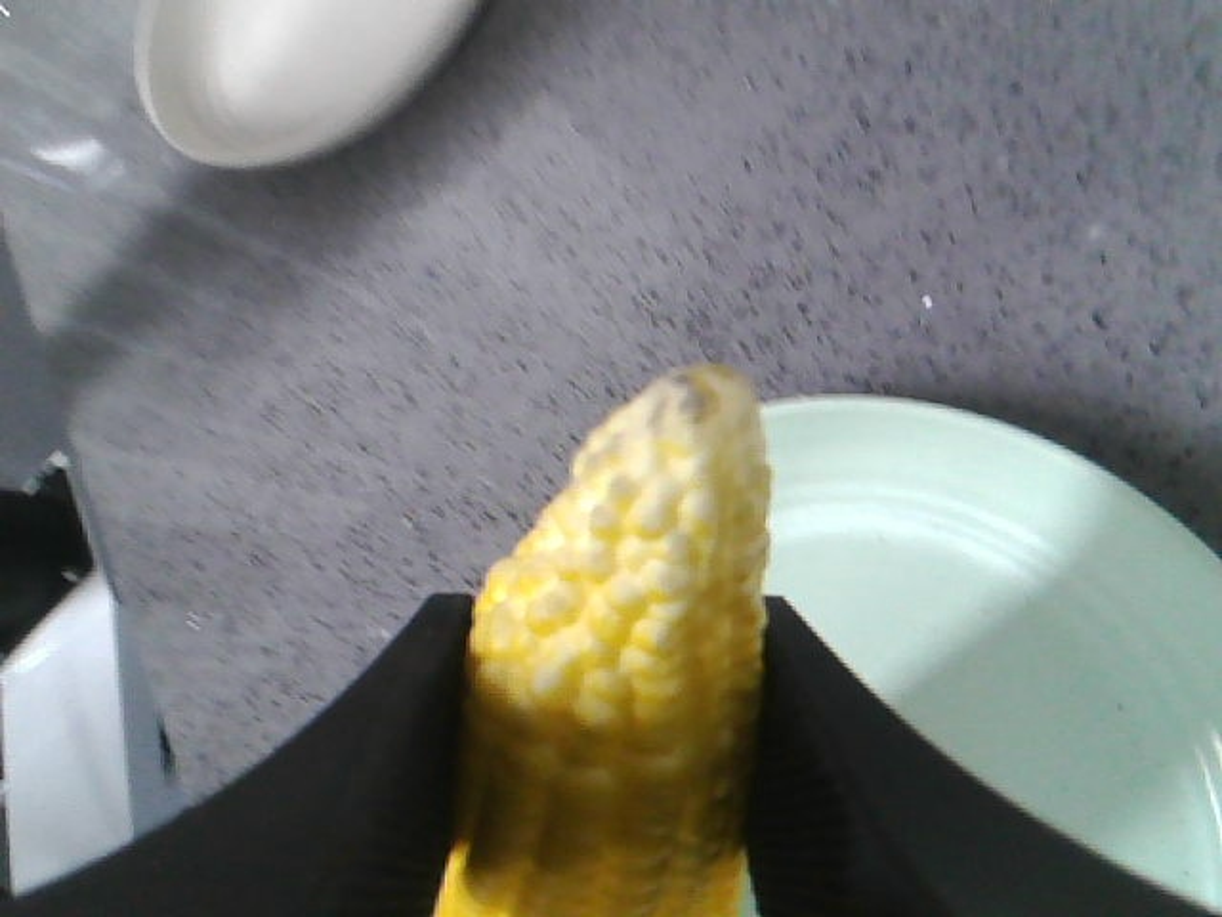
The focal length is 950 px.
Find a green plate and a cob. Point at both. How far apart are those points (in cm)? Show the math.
Green plate: at (1020, 602), depth: about 19.7 cm
Cob: at (617, 648), depth: about 9.4 cm
Offset across the image: about 8.5 cm
Depth offset = 19.7 - 9.4 = 10.3 cm
Total distance = sqrt(offset across the image^2 + depth offset^2) = sqrt(8.5^2 + 10.3^2) = 13.4 cm
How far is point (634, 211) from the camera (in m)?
0.289
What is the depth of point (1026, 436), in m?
0.191
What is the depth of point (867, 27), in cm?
26.9
